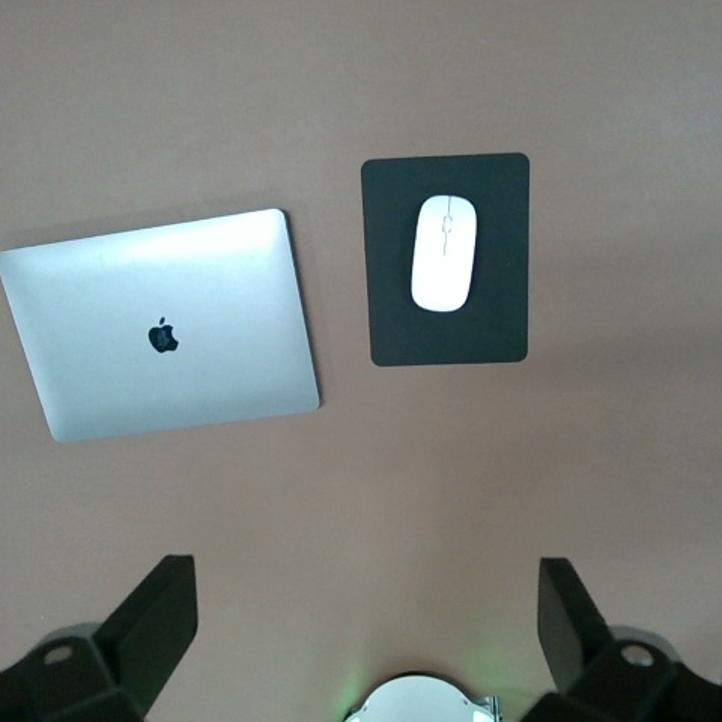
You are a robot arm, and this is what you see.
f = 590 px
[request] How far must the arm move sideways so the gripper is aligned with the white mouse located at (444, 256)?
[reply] right by 4.9 cm
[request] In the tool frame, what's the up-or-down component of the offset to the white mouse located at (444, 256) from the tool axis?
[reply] up by 13.4 cm
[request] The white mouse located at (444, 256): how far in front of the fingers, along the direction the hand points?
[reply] about 41.4 cm
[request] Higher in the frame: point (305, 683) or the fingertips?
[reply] the fingertips
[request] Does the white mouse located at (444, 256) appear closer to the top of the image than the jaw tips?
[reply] yes
